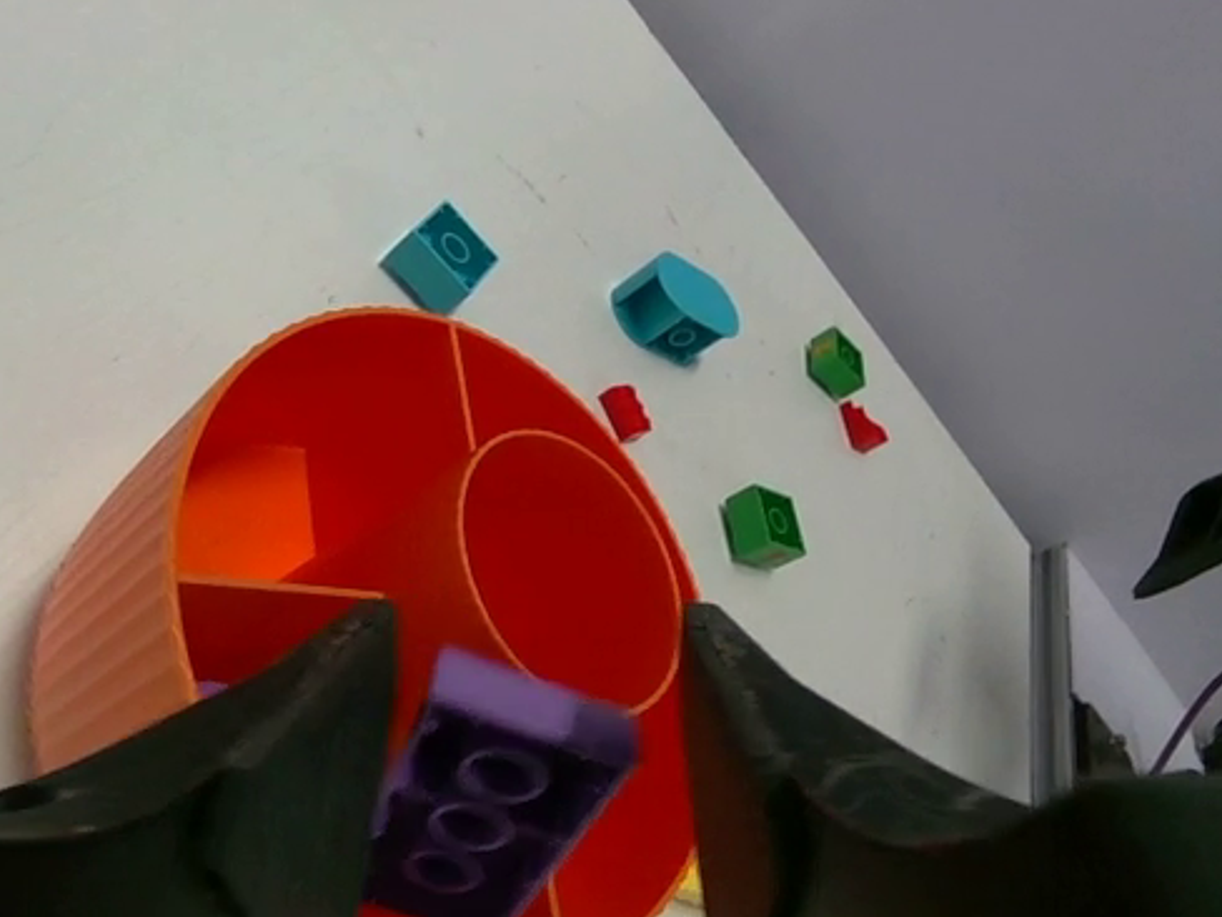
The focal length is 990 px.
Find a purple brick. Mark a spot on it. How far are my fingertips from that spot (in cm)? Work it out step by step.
Where the fingertips would meet: pixel (534, 619), depth ≈ 14.9 cm
Purple brick: pixel (502, 792), depth ≈ 13.9 cm
Forward = object depth − fingertip depth = 13.9 − 14.9 = -1.0 cm
Right of the fingertips ≈ -0.4 cm
Down from the fingertips ≈ 2.3 cm
Straight-line distance = √(forward² + right² + down²) = √((-1.0)² + (-0.4)² + 2.3²) = 2.5 cm
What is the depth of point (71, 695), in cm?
18.6
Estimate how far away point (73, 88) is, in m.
0.31
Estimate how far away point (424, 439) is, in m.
0.25
